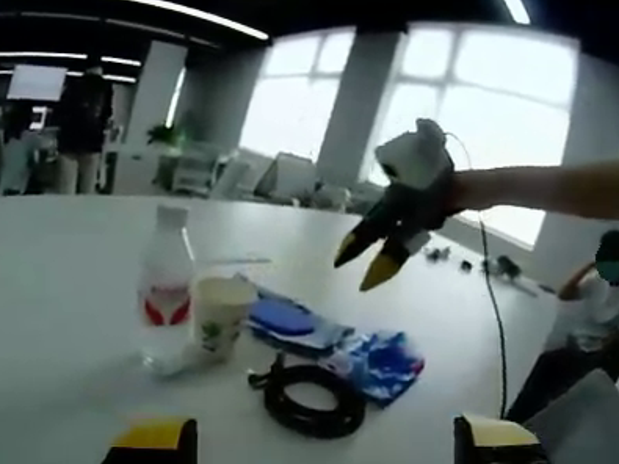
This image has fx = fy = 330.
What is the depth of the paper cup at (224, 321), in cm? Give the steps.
Physical span ≈ 9.4 cm
Endpoints: (224, 278), (224, 358)
Span in pixels = 358 − 278 = 80 px
Depth = focal length × physical span / span in pixels = 330 × 9.4 / 80 = 38.8 cm
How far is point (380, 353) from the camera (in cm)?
44.4
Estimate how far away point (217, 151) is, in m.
3.23
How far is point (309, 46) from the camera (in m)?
3.44
